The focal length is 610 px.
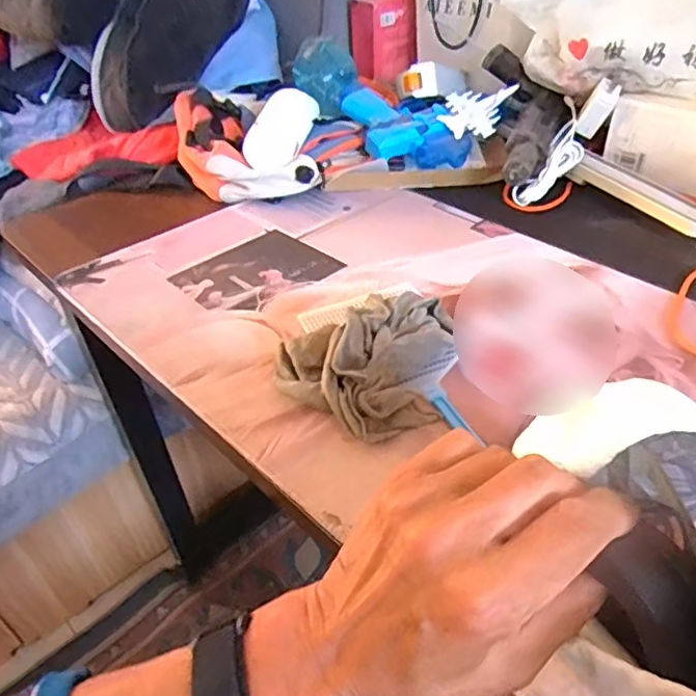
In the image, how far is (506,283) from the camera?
22.98 inches

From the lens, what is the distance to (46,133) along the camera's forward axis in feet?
3.603

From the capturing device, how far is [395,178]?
2.492 feet

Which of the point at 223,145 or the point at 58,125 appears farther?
the point at 58,125

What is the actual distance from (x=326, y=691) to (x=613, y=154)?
730 mm

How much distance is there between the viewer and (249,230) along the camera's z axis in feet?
2.285

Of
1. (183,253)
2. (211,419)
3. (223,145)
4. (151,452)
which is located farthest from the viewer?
(151,452)

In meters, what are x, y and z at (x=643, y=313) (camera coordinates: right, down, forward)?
(0.266, -0.031, 0.537)

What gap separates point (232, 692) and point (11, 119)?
3.830 ft

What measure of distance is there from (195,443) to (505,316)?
0.736 metres

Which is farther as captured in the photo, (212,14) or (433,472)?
(212,14)

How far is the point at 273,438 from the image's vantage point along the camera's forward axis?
1.482 ft

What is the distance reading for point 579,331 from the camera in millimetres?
523

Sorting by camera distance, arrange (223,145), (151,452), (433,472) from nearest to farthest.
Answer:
1. (433,472)
2. (223,145)
3. (151,452)

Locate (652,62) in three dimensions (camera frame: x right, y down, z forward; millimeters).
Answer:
(350, -327, 693)

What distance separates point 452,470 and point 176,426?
33.90 inches

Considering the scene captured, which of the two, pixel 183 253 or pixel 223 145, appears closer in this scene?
pixel 183 253

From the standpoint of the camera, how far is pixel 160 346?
54.0cm

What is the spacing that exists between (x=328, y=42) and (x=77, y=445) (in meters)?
0.666

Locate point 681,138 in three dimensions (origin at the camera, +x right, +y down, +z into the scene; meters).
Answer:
(0.387, -0.242, 0.695)

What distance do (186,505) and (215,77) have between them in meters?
0.781

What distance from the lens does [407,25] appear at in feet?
3.107

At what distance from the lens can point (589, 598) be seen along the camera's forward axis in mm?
235
